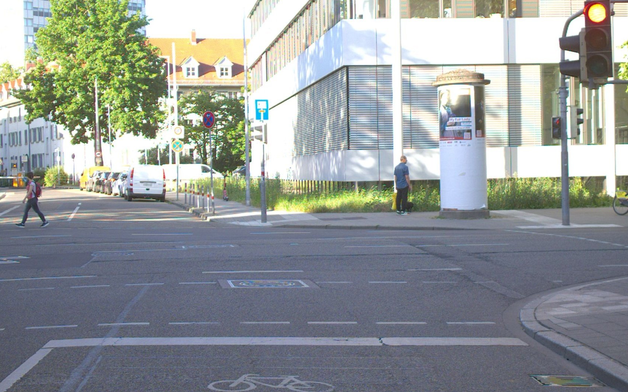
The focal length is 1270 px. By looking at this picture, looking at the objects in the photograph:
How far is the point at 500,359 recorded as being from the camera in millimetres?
10680

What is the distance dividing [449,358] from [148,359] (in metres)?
2.50

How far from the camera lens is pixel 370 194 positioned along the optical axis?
137 ft

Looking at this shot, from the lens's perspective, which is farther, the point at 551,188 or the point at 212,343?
the point at 551,188

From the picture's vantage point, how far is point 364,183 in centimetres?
4737

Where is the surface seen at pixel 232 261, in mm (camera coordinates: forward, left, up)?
(20704, 1321, -1058)

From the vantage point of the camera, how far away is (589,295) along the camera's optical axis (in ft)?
50.7

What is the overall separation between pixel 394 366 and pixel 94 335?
10.7 ft

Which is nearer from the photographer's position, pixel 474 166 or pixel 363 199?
pixel 474 166

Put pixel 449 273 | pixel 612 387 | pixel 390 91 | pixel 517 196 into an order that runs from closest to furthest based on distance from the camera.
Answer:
1. pixel 612 387
2. pixel 449 273
3. pixel 517 196
4. pixel 390 91

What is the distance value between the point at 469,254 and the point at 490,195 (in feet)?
47.2

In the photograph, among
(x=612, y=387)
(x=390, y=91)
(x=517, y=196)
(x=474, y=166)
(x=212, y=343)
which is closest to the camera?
(x=612, y=387)

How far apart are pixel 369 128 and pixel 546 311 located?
33.4m

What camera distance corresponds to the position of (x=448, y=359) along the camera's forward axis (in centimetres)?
1065

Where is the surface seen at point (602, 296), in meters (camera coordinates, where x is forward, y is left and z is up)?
(15.17, -3.43, -1.19)

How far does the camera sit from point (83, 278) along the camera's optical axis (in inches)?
709

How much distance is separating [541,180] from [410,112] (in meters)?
5.22

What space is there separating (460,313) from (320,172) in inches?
1751

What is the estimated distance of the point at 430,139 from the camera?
4739 cm

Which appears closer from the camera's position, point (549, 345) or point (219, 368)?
point (219, 368)

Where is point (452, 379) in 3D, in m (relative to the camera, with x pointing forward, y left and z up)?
(9.63, -1.05, -1.38)

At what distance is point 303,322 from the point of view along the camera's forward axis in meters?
12.9

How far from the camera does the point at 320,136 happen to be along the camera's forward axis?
193ft
